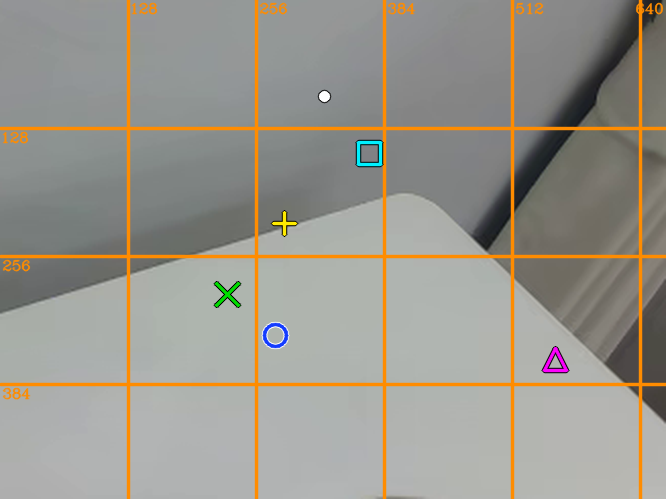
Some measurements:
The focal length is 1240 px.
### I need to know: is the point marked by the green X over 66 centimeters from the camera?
yes

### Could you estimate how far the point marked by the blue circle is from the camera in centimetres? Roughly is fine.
85 centimeters

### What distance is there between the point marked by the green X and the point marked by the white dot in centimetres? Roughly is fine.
24 centimeters

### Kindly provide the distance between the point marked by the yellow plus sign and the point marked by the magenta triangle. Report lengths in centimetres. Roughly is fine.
31 centimeters

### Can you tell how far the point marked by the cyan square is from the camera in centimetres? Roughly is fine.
116 centimeters

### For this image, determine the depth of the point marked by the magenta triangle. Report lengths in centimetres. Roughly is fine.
95 centimeters

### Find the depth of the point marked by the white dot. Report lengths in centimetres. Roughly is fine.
103 centimeters

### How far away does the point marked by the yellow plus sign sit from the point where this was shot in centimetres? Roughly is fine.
115 centimeters

